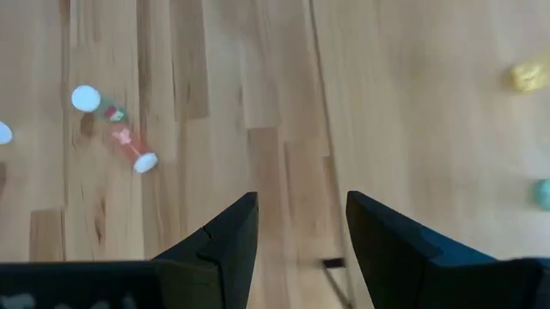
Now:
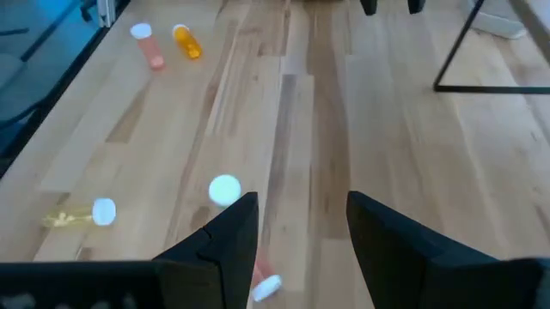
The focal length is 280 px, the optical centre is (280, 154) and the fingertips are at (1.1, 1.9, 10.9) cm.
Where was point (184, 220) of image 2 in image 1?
[74, 127]
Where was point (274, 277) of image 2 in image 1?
[148, 156]
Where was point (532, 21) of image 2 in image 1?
out of view
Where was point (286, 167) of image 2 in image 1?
[151, 64]
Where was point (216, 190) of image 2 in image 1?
[79, 100]
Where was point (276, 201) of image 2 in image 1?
[146, 97]
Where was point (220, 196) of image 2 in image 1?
[83, 105]
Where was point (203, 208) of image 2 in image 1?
[86, 115]
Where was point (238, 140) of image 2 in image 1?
[103, 47]
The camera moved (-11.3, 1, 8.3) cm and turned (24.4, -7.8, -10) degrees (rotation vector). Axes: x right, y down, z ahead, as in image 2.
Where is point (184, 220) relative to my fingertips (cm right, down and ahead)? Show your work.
Match in image 1: (74, 127)
Lens distortion: small
Without the rotation = (74, 127) rotated by (-24.4, 7.8, 10) degrees = (121, 215)
Disparity in x = 121 - 184 = -63 px
Pixels from centre = 121 - 280 = -159 px
Depth = (focal length · move right - pixels from centre · move ahead) / disparity = (280 · (-11.3) - (-159) · 8.3) / (-63) = (-3164 - (-1319.7)) / (-63) = -1844.3 / (-63) = 29.3 cm
Right of the camera = (x - centre x) · depth / focal length = (184 - 280) · 29.3 / 280 = -10.0 cm
Down from the camera = (y - centre y) · depth / focal length = (220 - 154) · 29.3 / 280 = 6.9 cm
Offset = (right, down, depth) - fingertips = (-10.0, 6.9, 29.3) - (1.1, 1.9, 10.9) = (-11.1, 5.0, 18.4) cm
Between the fingers? no
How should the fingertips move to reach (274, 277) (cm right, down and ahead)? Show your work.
Match in image 1: (148, 156)
Lens distortion: small
Without the rotation = (148, 156) rotated by (-24.4, 7.8, 10) degrees = (175, 258)
Disparity in x = 175 - 274 = -99 px
Pixels from centre = 175 - 280 = -105 px
Depth = (focal length · move right - pixels from centre · move ahead) / disparity = (280 · (-11.3) - (-105) · 8.3) / (-99) = (-3164 - (-871.5)) / (-99) = -2292.5 / (-99) = 23.2 cm
Right of the camera = (x - centre x) · depth / focal length = (274 - 280) · 23.2 / 280 = -0.5 cm
Down from the camera = (y - centre y) · depth / focal length = (277 - 154) · 23.2 / 280 = 10.2 cm
Offset = (right, down, depth) - fingertips = (-0.5, 10.2, 23.2) - (1.1, 1.9, 10.9) = (-1.6, 8.3, 12.3) cm
Between the fingers? no
